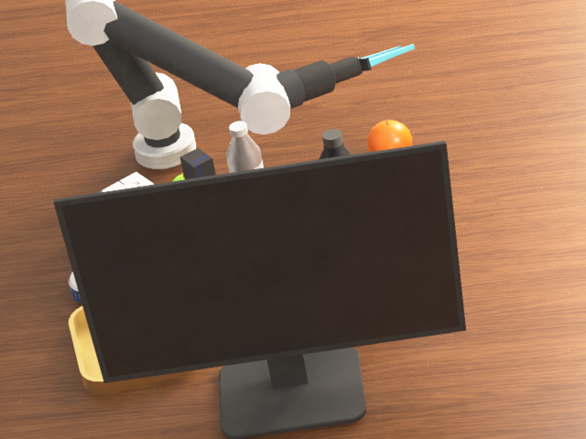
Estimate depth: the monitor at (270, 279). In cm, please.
241 centimetres
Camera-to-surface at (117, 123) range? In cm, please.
325 centimetres
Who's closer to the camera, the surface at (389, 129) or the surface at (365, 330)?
The surface at (365, 330)
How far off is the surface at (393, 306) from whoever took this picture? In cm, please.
245 centimetres
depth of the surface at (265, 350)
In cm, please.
249 centimetres
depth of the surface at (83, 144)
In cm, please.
320 centimetres
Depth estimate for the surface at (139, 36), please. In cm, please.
291 centimetres
